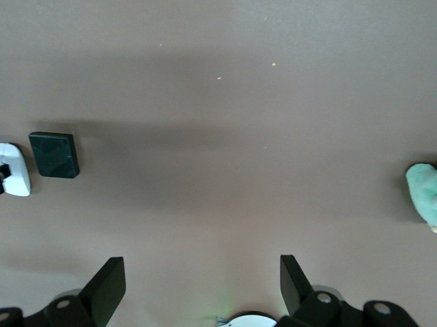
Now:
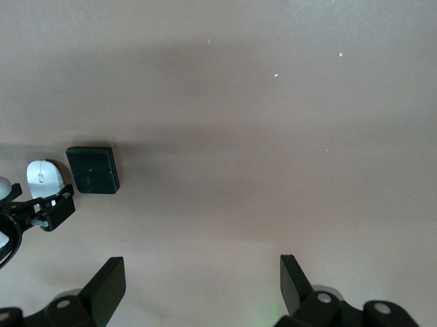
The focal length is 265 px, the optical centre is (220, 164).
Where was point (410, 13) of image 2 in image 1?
[327, 34]
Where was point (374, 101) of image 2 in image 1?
[303, 106]
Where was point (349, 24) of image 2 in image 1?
[279, 38]
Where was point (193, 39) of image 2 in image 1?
[147, 42]
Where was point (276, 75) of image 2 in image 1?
[218, 78]
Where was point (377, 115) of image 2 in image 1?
[306, 118]
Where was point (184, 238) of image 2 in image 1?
[138, 224]
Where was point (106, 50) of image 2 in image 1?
[69, 45]
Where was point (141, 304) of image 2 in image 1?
hidden
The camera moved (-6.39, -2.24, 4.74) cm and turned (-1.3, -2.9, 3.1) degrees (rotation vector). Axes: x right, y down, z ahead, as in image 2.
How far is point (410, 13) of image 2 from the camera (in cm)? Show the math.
Match in image 1: (327, 34)
Lens distortion: small
Without the rotation = (327, 34) rotated by (1.3, 2.9, -3.1) degrees = (337, 17)
Shift in x = 337 − 410 = -73 px
Pixels from centre = 337 − 220 = 117 px
Depth = (focal length × move right − pixels from centre × move ahead) ÷ shift = (265 × (-6.39) − 117 × 4.74) ÷ (-73) = (-1693.35 − 554.58) ÷ (-73) = -2247.93 ÷ (-73) = 30.8 cm
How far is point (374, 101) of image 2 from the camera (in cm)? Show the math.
Match in image 1: (303, 106)
Lens distortion: small
Without the rotation = (303, 106) rotated by (1.3, 2.9, -3.1) degrees = (315, 94)
Shift in x = 315 − 374 = -59 px
Pixels from centre = 315 − 220 = 95 px
Depth = (focal length × move right − pixels from centre × move ahead) ÷ shift = (265 × (-6.39) − 95 × 4.74) ÷ (-59) = (-1693.35 − 450.3) ÷ (-59) = -2143.65 ÷ (-59) = 36.3 cm
